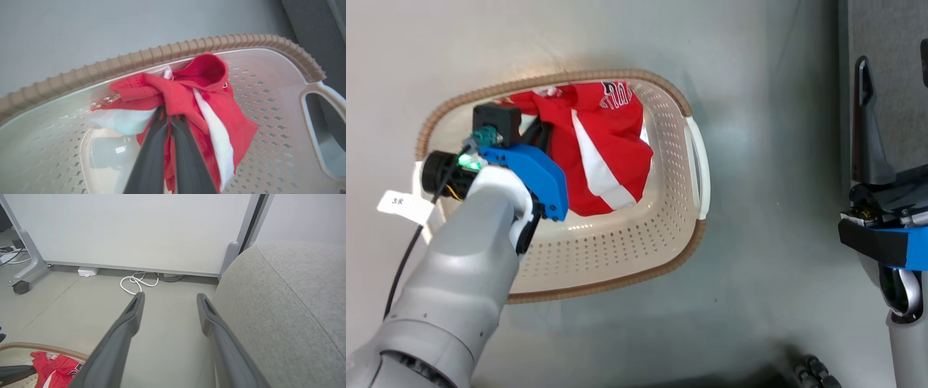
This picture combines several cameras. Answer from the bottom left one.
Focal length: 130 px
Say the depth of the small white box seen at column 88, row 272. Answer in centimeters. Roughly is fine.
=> 70
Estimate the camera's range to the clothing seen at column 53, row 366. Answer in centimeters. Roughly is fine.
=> 26
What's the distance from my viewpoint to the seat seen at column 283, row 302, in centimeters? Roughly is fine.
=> 15
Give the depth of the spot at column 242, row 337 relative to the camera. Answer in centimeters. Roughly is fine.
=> 18
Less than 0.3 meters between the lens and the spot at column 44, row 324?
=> No
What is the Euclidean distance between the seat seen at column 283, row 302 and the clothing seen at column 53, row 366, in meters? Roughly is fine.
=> 0.42
